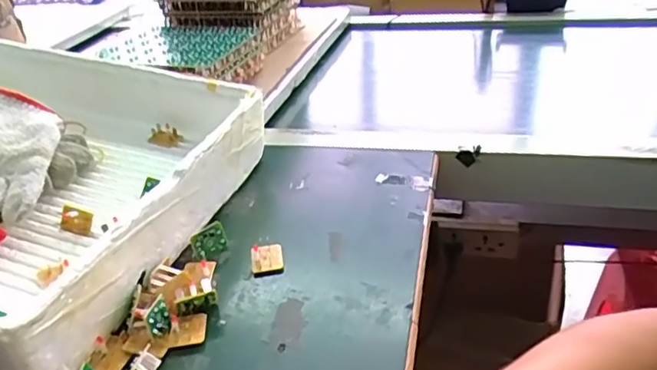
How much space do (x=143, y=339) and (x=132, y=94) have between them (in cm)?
29.6

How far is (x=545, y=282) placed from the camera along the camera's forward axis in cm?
87.9

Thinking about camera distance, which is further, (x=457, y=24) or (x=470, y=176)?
(x=457, y=24)

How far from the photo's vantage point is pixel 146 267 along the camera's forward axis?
0.428 m

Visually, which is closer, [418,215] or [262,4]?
[418,215]

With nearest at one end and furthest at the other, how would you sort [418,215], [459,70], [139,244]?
[139,244], [418,215], [459,70]

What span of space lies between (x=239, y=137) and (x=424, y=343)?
0.479 meters

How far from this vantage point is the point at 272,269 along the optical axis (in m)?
0.451

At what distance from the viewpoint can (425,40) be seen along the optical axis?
1005 millimetres

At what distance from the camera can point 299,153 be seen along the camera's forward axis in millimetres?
609

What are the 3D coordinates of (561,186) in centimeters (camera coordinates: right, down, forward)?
(22.9, 0.1, 56.9)

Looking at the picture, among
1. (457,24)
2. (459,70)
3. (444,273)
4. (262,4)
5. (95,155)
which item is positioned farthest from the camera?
(459,70)

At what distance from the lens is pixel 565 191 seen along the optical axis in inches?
22.53

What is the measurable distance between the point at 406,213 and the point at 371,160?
88mm

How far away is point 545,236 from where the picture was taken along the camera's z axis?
86.0 centimetres

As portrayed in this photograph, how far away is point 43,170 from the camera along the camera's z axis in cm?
49.0

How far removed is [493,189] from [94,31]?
0.826 metres

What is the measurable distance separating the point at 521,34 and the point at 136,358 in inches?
31.40

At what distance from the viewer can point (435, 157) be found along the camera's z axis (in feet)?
1.896

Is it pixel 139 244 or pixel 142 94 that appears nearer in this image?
pixel 139 244

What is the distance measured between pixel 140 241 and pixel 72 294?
0.068 m

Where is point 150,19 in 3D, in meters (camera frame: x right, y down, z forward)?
(-0.318, -0.296, 1.035)

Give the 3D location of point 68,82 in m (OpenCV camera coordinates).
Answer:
(-0.280, -0.110, 0.622)
